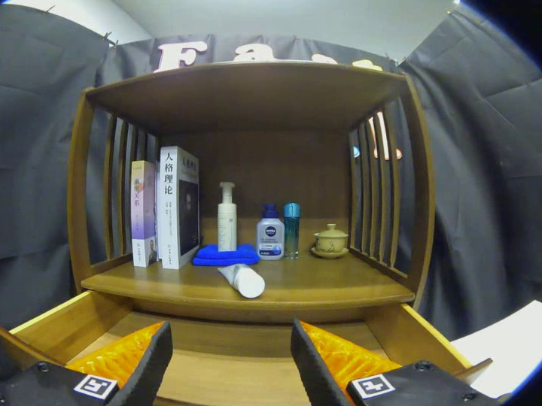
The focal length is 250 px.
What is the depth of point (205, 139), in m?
0.638
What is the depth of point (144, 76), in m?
0.310
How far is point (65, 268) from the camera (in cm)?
75.6
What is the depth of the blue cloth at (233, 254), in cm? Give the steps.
True size ≈ 12.7 cm
Edges: (195, 255), (256, 254)
Size in pixels = √((256 - 195)² + (255 - 254)²) = 61 px
Depth = focal length × true size / size in pixels = 250 × 12.7 / 61 = 52.0 cm
